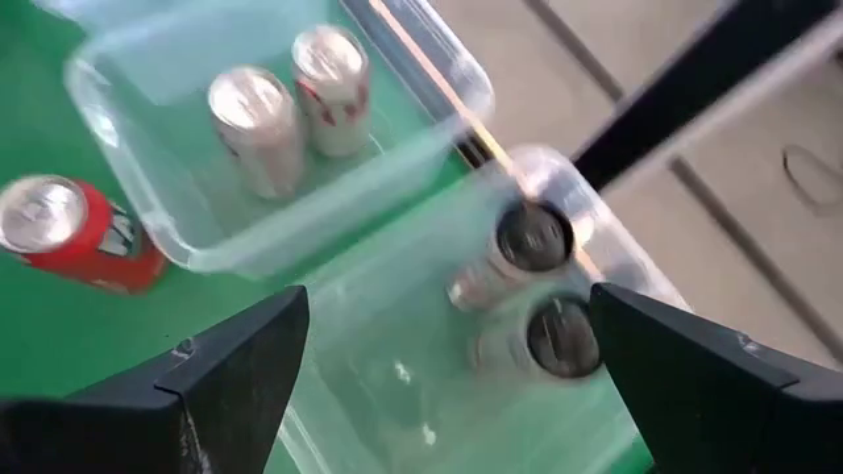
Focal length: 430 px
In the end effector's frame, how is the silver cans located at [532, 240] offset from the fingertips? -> 2.5in right, 1.8in down, 6.5in forward
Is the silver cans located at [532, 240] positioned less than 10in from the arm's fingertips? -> yep
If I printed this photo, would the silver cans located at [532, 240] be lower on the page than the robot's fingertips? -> nope
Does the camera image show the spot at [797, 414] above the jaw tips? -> nope
